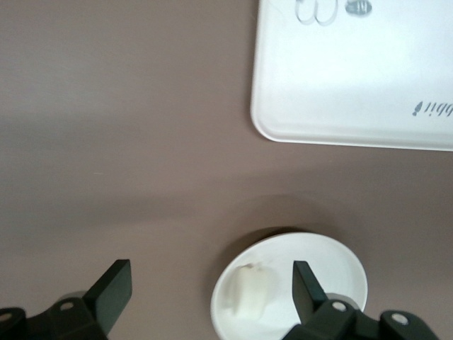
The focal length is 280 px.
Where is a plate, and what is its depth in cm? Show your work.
Position in the image: (337, 268)
Edge pixels: (211, 311), (358, 258)
Size in pixels = sqrt((358 - 211)^2 + (311 - 258)^2) = 156 px
Real size: about 19.3 cm
Depth = focal length * real size / size in pixels = 280 * 19.3 / 156 = 34.6 cm
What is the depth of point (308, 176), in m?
0.324
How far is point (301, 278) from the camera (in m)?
0.132
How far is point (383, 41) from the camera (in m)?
0.283
